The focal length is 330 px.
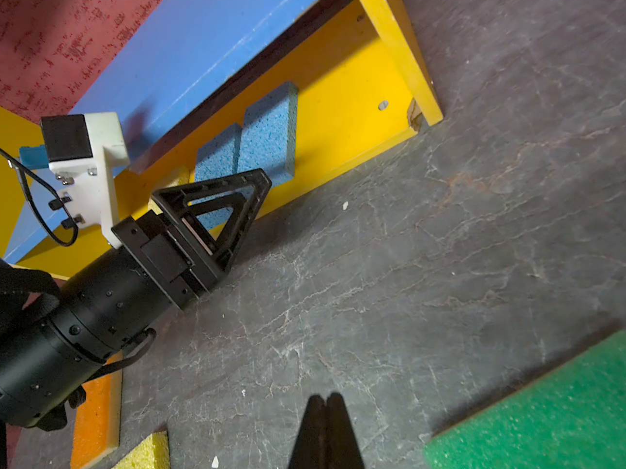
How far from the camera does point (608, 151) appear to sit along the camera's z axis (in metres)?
0.19

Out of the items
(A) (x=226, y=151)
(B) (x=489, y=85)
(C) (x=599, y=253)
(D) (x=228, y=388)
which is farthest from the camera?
(A) (x=226, y=151)

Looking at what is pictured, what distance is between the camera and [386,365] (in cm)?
22.7

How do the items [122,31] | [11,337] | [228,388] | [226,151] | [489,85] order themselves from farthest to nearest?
[122,31], [226,151], [228,388], [489,85], [11,337]

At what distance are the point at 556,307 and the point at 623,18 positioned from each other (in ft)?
0.60

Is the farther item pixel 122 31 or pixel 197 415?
pixel 122 31

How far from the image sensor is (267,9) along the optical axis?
7.63 inches

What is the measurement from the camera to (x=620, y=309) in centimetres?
16.3

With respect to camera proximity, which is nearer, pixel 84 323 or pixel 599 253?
pixel 599 253

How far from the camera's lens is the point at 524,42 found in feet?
0.79

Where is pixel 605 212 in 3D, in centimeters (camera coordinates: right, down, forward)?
(16.5, -1.2, 18.0)

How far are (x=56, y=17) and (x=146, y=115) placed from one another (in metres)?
0.36

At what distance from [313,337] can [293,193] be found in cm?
13.7

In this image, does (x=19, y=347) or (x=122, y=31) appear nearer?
(x=19, y=347)

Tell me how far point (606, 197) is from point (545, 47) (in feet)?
0.38

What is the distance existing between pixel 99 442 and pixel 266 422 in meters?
0.24

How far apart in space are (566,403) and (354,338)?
0.13 m

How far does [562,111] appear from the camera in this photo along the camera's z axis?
21.0 cm

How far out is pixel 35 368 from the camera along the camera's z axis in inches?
7.63

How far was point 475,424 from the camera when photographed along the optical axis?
16.9 centimetres

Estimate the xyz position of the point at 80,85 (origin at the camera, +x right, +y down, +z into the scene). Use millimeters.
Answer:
(-395, -236, 557)

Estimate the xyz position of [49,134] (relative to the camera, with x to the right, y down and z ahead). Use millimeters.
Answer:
(-172, -61, 216)

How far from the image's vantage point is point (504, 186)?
21.7 centimetres
